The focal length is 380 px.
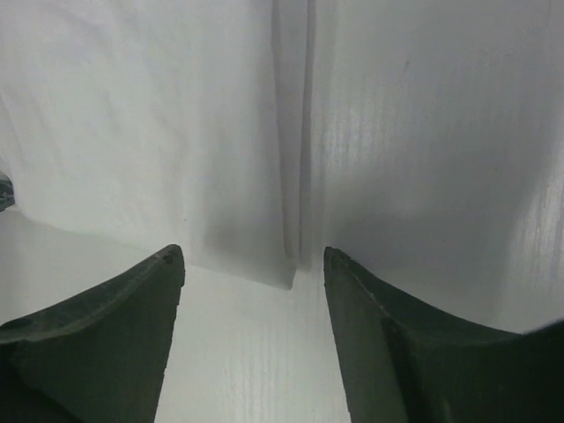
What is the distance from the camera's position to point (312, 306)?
16.1cm

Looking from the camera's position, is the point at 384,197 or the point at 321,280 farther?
the point at 321,280

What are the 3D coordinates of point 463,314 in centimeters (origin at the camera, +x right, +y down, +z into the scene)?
(6.2, 3.5, 13.1)

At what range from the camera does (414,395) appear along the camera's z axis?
64 mm

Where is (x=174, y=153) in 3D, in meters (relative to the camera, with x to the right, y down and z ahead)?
(-0.047, -0.025, 0.165)

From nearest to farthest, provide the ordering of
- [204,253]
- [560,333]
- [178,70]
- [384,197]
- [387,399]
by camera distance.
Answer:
[560,333], [387,399], [384,197], [178,70], [204,253]

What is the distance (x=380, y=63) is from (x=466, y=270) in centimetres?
7.4

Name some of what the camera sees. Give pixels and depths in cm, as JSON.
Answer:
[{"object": "white t-shirt", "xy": [122, 123], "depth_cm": 16.9}]

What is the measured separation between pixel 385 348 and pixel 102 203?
0.157 metres

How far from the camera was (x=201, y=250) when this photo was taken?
0.177 metres

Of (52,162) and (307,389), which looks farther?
(52,162)

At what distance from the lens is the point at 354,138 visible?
5.29 inches

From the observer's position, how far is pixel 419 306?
87 millimetres

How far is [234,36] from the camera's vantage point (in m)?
0.145

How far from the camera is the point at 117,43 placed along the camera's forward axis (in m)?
0.160

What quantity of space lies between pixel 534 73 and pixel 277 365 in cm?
15.2

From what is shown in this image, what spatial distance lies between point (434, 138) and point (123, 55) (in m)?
0.131

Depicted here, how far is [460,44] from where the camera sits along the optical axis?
112 mm
